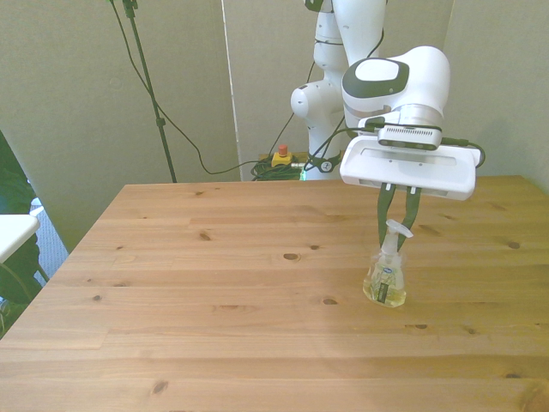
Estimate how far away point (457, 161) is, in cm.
50.3
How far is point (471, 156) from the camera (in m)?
0.496
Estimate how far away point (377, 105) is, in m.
0.570
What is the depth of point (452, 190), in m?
0.494
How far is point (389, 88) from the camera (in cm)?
54.2
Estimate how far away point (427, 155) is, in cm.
52.2
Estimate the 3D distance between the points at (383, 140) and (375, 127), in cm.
2.6
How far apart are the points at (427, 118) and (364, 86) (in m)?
0.113
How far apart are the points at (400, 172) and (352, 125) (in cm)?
16.7
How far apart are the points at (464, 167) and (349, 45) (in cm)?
36.7
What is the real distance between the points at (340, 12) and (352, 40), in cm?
6.1
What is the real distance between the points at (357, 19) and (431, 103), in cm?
26.1
